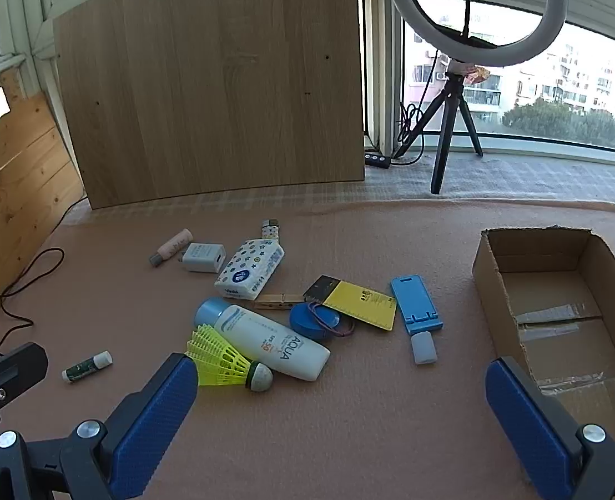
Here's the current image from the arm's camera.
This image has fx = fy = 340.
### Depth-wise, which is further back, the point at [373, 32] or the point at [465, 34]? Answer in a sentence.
I think the point at [373, 32].

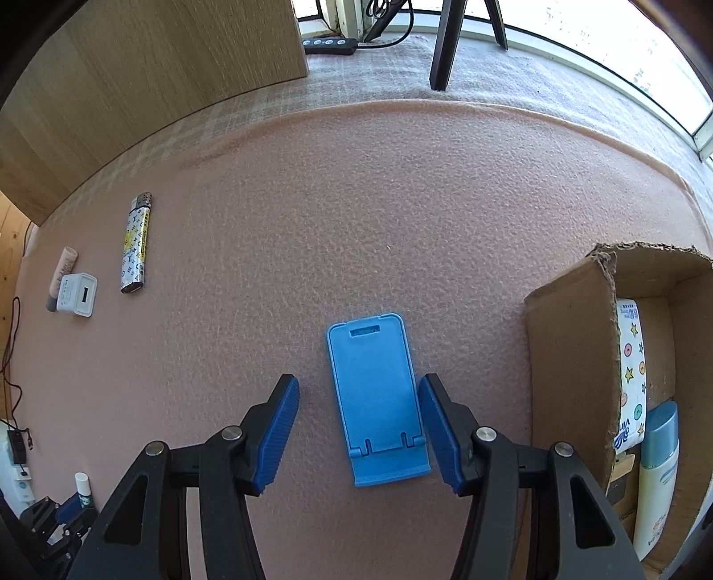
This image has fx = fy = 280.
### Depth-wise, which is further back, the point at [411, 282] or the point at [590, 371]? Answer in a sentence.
I think the point at [411, 282].

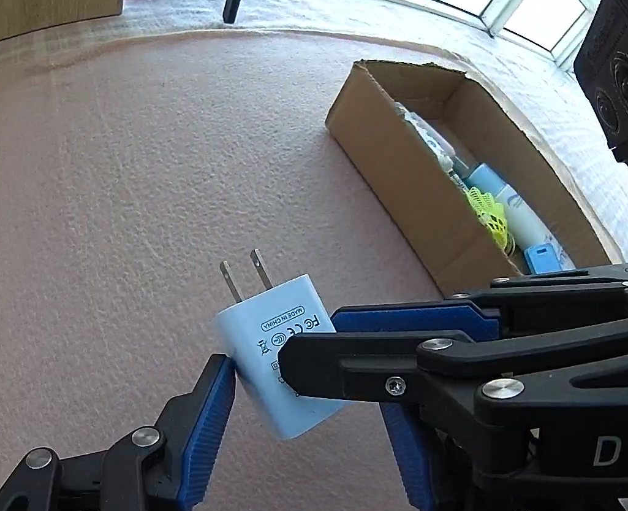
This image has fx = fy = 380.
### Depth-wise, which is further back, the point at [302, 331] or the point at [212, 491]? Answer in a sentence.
I think the point at [212, 491].

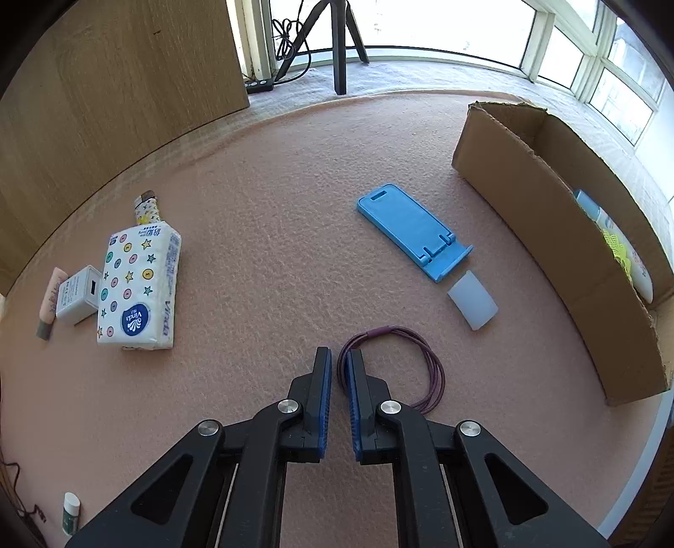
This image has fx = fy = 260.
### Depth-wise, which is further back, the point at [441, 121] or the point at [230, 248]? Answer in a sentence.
I think the point at [441, 121].

